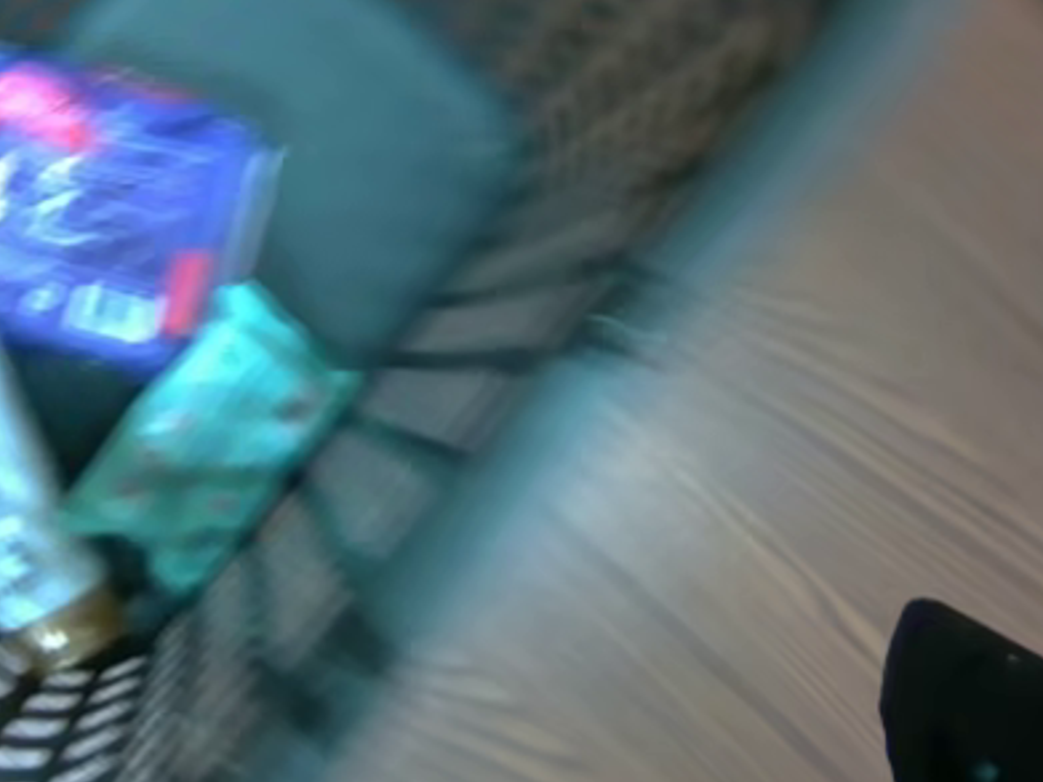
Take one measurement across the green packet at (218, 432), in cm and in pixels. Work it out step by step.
True size ≈ 12.1 cm
Endpoints: (134, 542), (300, 326)
Size in pixels = √((300 − 134)² + (542 − 326)²) = 272 px
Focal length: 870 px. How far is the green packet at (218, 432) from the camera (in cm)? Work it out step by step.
Depth = focal length × true size / size in pixels = 870 × 12.1 / 272 = 38.7 cm
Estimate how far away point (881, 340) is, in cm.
51.5
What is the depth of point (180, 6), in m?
0.437
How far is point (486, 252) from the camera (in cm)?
40.8
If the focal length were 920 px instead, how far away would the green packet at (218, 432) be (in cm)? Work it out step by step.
Depth = focal length × true size / size in pixels = 920 × 12.1 / 272 = 40.9 cm
